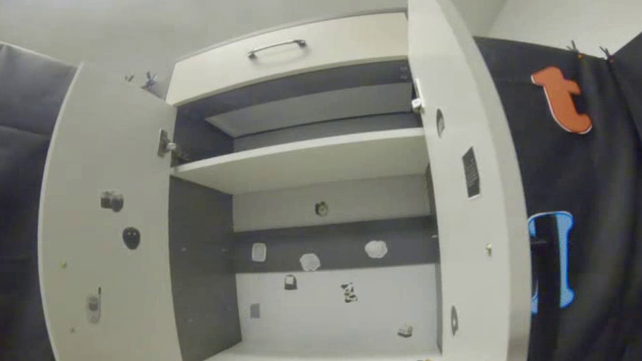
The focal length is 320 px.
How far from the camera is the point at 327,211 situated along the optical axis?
30.07 inches

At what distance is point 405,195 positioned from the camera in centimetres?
72.6

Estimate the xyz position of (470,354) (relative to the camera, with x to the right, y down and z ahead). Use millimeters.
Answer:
(146, 183, 227)

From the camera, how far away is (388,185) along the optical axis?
0.742 m

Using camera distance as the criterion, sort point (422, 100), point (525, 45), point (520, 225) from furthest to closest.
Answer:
point (525, 45) → point (422, 100) → point (520, 225)

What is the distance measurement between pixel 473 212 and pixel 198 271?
0.579m

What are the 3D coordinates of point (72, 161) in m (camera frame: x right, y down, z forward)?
(-0.350, -0.054, 0.337)

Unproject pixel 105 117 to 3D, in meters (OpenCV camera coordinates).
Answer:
(-0.345, -0.136, 0.409)

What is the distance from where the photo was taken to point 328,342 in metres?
0.673

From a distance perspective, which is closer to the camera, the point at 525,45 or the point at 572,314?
the point at 572,314

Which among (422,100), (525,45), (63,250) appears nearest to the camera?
(63,250)

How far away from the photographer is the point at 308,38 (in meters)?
0.581

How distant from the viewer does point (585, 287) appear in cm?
64.1

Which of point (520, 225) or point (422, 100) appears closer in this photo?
point (520, 225)

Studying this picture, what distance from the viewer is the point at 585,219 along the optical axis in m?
0.687

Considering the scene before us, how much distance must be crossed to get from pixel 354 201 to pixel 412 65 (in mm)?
400

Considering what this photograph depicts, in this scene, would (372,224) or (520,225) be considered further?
(372,224)

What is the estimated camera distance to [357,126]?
0.816 meters

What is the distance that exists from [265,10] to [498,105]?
85.66 inches

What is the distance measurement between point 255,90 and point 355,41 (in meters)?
0.228

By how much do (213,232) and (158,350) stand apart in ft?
1.155

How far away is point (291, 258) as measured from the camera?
0.754m

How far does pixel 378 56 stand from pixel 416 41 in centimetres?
14.6
